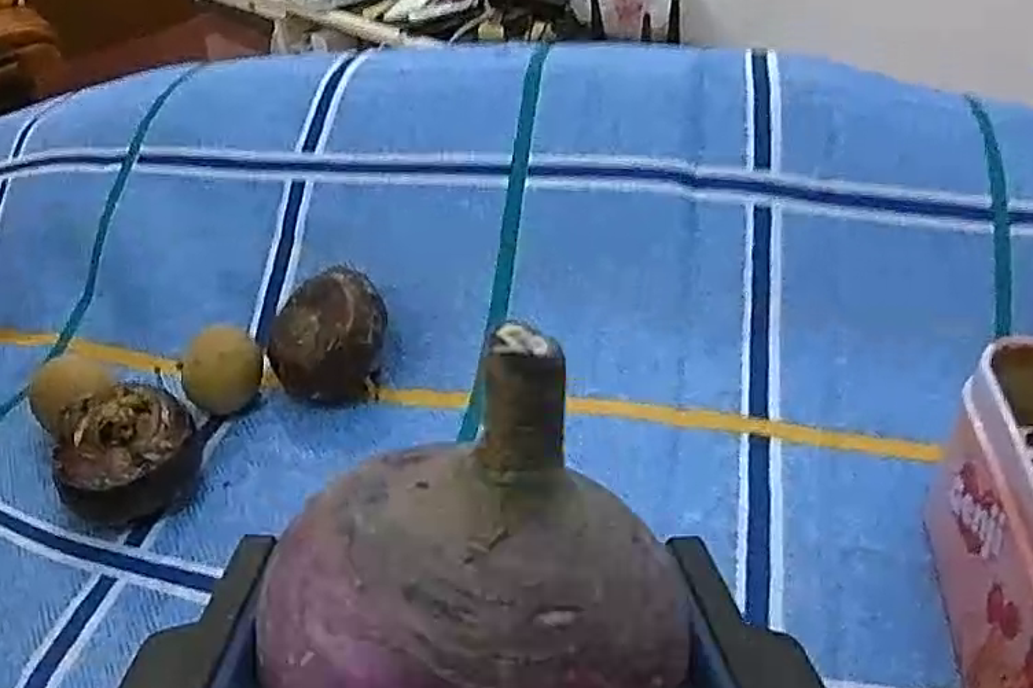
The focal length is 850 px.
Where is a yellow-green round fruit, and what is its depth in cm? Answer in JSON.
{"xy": [223, 367], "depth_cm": 24.0}
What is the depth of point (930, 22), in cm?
110.3
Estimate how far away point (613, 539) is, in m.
0.09
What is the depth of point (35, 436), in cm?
24.5
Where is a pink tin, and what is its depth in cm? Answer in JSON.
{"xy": [1024, 640], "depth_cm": 12.3}
